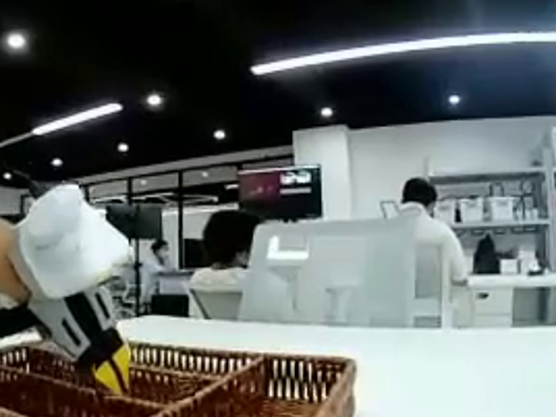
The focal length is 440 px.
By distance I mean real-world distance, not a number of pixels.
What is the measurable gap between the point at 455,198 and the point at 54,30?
428.5 cm

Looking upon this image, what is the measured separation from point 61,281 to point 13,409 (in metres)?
0.166

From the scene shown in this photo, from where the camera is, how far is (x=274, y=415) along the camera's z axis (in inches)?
14.37

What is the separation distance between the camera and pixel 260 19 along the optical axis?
129.98 inches

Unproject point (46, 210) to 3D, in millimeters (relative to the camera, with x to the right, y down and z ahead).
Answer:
(-148, -1, 255)

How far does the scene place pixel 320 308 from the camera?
42.25 inches

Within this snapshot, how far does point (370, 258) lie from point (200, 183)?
4641 millimetres

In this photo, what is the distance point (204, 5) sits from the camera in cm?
307.2

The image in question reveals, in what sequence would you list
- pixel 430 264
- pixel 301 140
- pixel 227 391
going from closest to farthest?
pixel 227 391
pixel 430 264
pixel 301 140

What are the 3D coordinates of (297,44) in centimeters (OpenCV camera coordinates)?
(23.4, -141.4, 365.1)

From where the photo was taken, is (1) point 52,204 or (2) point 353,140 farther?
(2) point 353,140

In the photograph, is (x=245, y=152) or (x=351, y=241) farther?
(x=245, y=152)

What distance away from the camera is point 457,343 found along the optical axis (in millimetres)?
797

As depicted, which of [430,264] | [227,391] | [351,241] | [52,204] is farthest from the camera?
[430,264]

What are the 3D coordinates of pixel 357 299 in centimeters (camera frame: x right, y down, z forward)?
(20.0, 21.3, 103.9)

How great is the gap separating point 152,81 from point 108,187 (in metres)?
1.908

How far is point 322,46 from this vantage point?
3.663 metres

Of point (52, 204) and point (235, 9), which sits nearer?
point (52, 204)

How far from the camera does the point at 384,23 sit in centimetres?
327.6

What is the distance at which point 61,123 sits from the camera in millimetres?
4471

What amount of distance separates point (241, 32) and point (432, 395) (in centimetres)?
345.0

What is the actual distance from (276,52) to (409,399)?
367.9cm

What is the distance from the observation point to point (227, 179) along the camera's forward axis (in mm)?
5523
